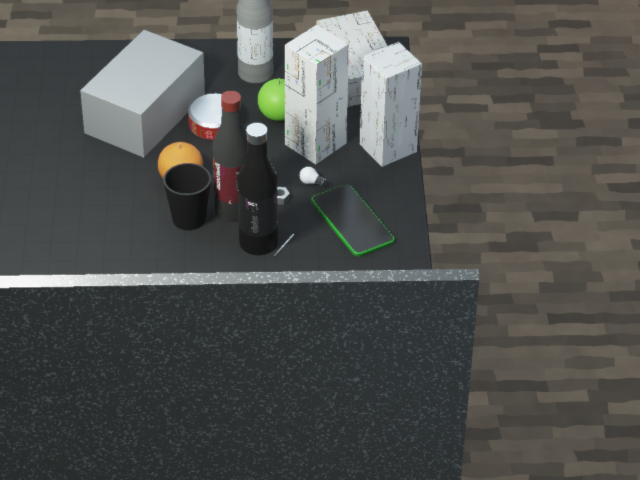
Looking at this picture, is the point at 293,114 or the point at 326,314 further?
the point at 293,114

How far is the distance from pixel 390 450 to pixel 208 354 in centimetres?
31.4

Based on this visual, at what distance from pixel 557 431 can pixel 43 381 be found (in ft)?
4.96

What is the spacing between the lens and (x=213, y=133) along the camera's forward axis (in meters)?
3.29

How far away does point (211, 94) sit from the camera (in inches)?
131.46

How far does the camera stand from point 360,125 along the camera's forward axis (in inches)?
128.99

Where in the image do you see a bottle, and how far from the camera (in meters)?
[228,157], 3.075 meters

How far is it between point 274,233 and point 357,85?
37.1 centimetres

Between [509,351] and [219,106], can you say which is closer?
[219,106]

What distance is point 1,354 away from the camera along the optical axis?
8.518ft

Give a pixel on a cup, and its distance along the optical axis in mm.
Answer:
(187, 194), 3088 mm

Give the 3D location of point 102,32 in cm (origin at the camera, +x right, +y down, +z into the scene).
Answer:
(-51.4, -49.1, 476.6)

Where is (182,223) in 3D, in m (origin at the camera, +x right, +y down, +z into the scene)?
(-0.214, -0.026, 3.144)

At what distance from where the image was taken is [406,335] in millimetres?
2596

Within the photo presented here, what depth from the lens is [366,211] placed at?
10.428 ft

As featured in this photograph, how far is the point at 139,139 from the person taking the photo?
325.3 cm

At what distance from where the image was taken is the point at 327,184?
10.614 feet

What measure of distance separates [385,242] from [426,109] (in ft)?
4.87
